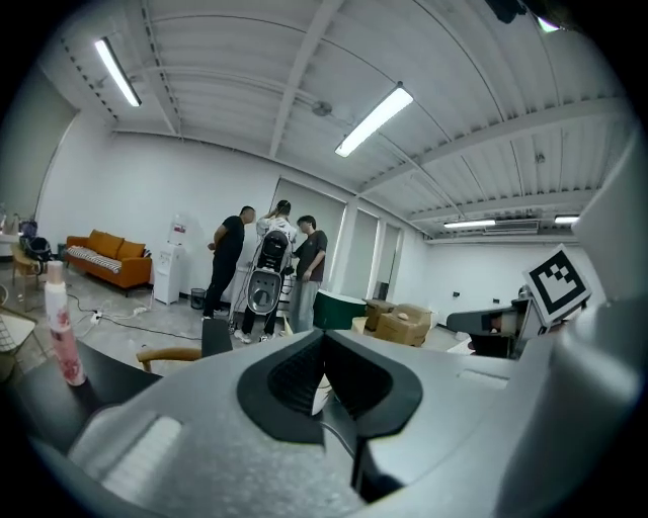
Query: What's the depth of the spot at pixel (343, 280) in this frame in metres?
Result: 3.39m
Query: At what distance from the camera does the spot at pixel (413, 259) appear in metres?
Result: 4.20m
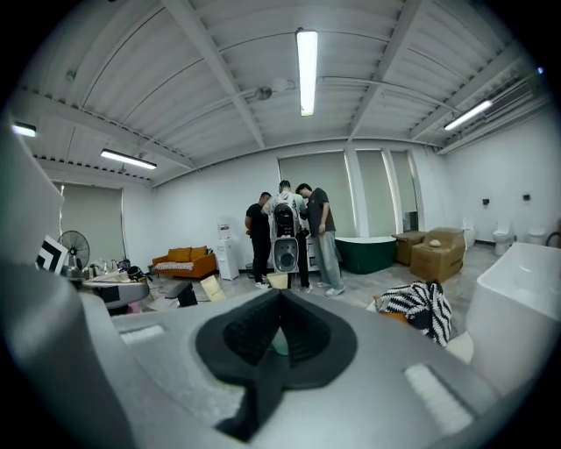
Query: What's the depth of the spot at pixel (208, 230) in this frame in metres?
Result: 3.07m
Query: At what distance from the camera does the spot at pixel (337, 175) appear in metres?
Result: 2.79m
